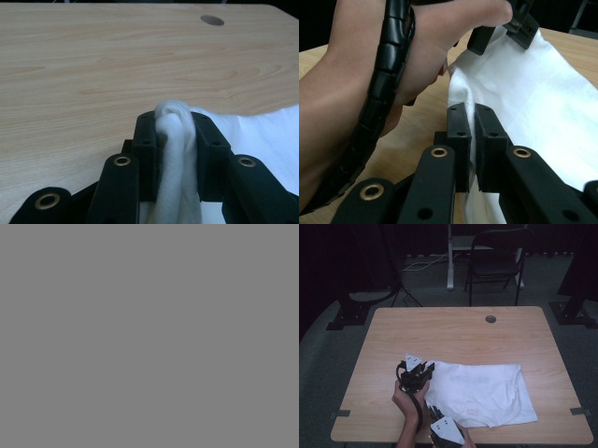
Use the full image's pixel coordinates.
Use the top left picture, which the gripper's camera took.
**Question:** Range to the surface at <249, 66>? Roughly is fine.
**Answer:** 31 centimetres

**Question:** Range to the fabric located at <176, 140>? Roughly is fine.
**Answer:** 9 centimetres

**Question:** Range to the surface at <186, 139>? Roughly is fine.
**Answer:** 9 centimetres

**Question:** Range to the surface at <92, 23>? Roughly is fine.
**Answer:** 34 centimetres

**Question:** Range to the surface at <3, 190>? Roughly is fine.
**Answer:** 15 centimetres

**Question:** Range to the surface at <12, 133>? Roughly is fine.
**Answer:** 18 centimetres

